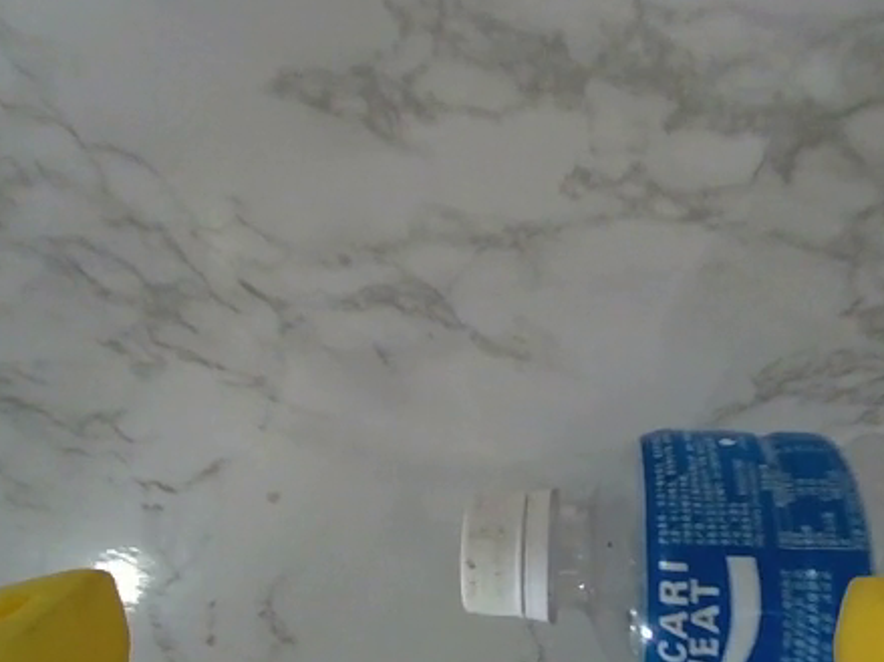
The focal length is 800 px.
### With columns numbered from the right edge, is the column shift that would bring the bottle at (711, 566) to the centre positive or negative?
Positive.

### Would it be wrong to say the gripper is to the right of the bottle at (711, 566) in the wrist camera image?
Yes.

